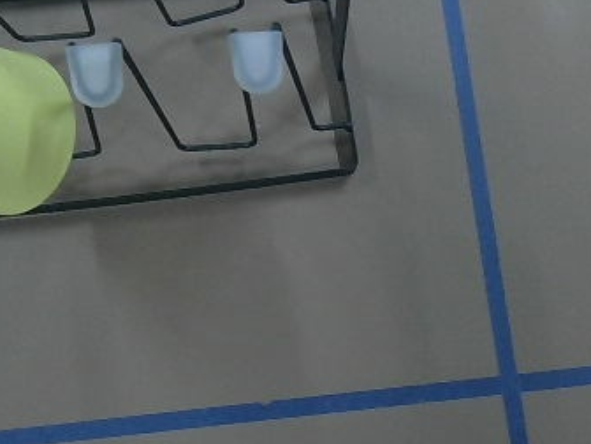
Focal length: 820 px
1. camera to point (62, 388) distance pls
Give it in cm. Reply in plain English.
Point (62, 388) is at a depth of 44.3 cm.
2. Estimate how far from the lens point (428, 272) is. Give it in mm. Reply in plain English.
The camera is separated from point (428, 272) by 458 mm.
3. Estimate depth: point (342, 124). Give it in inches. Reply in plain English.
The distance between the lens and point (342, 124) is 18.4 in.
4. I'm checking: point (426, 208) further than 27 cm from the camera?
Yes.
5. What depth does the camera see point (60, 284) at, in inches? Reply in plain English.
The estimated depth of point (60, 284) from the camera is 17.9 in.
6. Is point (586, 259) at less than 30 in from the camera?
Yes.
